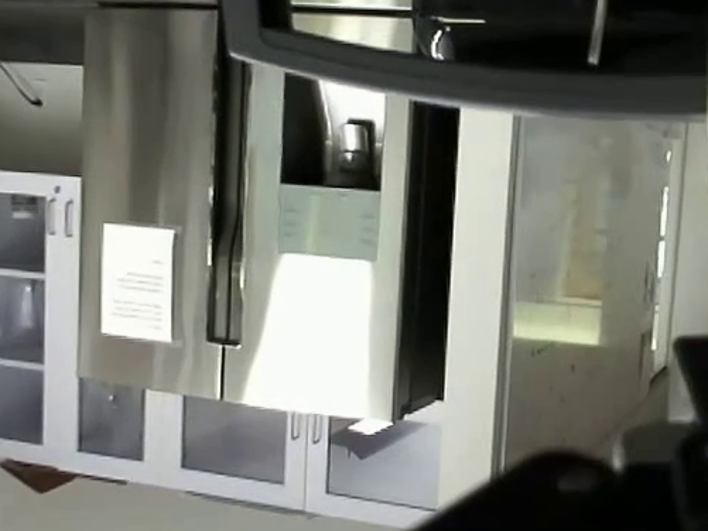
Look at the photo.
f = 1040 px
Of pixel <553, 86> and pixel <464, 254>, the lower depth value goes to pixel <553, 86>.
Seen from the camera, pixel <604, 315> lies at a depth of 11.3 ft.
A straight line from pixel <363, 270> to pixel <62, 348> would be 4.3 ft long.
